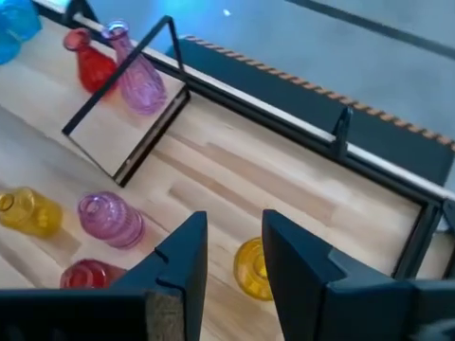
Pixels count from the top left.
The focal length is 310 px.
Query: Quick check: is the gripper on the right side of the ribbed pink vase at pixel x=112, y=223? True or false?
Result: True.
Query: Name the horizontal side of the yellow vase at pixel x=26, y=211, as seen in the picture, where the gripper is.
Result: right
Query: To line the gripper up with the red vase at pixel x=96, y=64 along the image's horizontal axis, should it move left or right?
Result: left
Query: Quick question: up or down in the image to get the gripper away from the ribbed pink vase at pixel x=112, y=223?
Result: up
